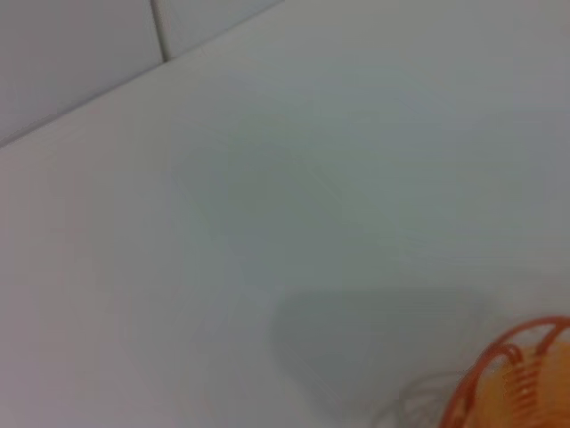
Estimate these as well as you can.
Query: Compute the depth of the point at 104,60 in camera coordinates. Round it.
Result: ~13 inches
Query: Need depth of the point at 148,407 from the camera. Round it.
Result: ~9 inches
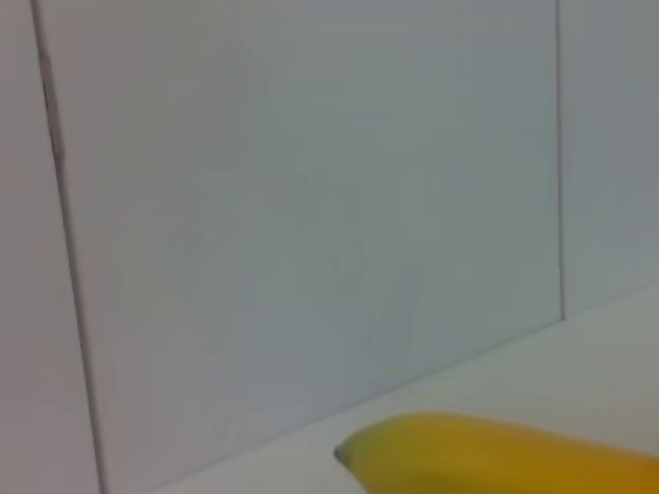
Query: Compute the depth of the point at 170,374 in camera coordinates. Round it.
Result: ~18 inches
Query: Need depth of the point at 442,122 from the camera. Round it.
Result: ~23 inches
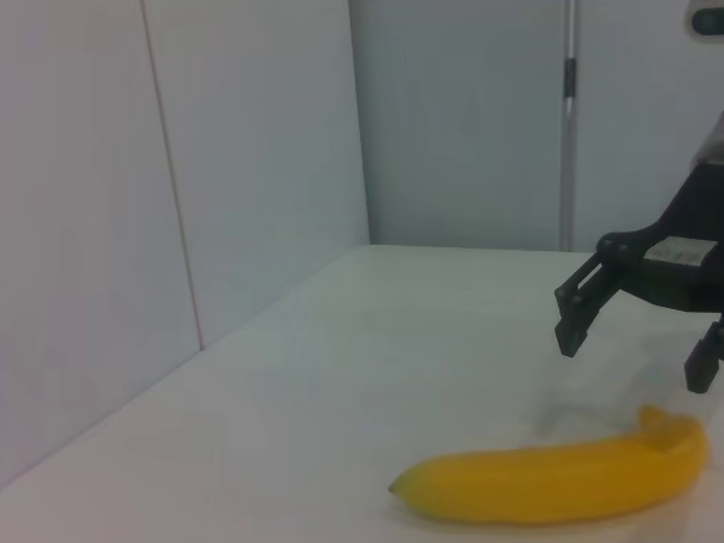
Query: Compute the depth of the banana at 557,478 in camera coordinates. Round it.
Result: ~16 inches
Query: Need depth of the point at 571,67 from the camera. Round it.
Result: ~33 inches
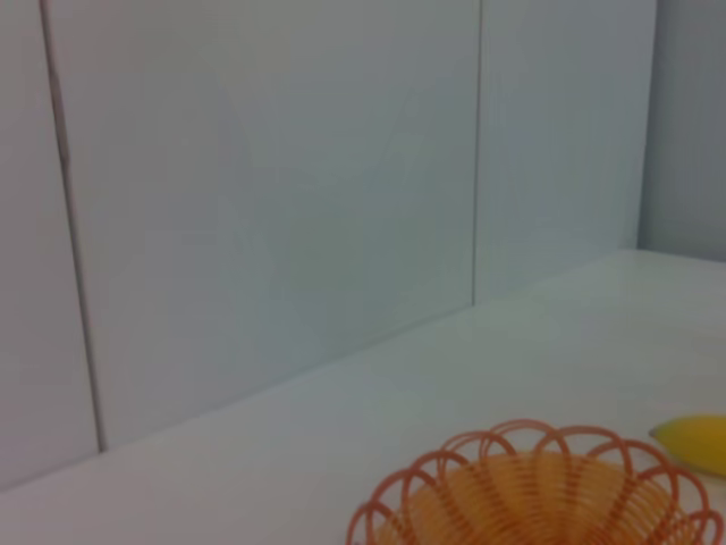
Query: Compute the depth of the basket at 543,487 in camera coordinates. Round it.
Result: ~14 inches
Query: Need depth of the point at 657,103 from the camera. Round it.
Result: ~36 inches
